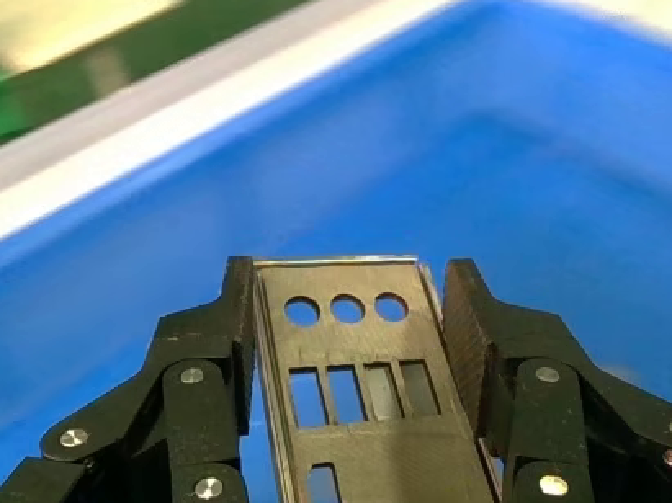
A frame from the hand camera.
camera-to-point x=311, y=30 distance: 580 mm
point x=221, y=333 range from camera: 132 mm
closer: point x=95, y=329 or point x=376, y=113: point x=95, y=329
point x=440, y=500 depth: 137 mm
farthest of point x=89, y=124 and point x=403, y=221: point x=89, y=124
